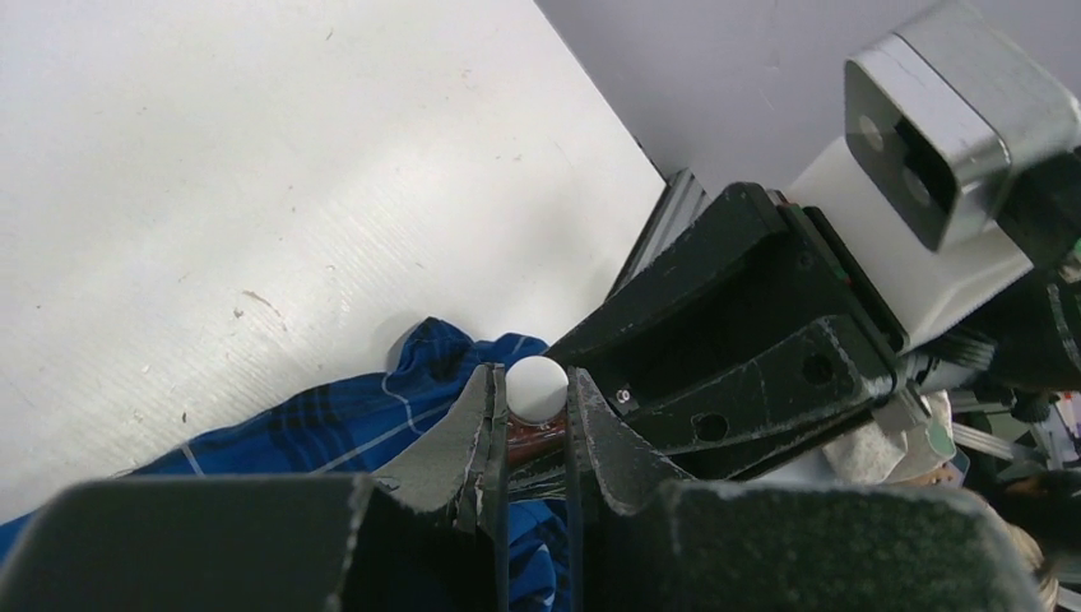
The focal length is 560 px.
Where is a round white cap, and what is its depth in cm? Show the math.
Pixel: (534, 375)
Edge pixels: (536, 356), (536, 423)
Apparent size = 423 - 356 = 67 px
Physical size ~ 1.6 cm
Depth = focal length * physical size / apparent size = 560 * 1.6 / 67 = 13.4 cm
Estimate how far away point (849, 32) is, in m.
0.598
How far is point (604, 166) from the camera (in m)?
0.649
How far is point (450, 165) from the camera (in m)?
0.492
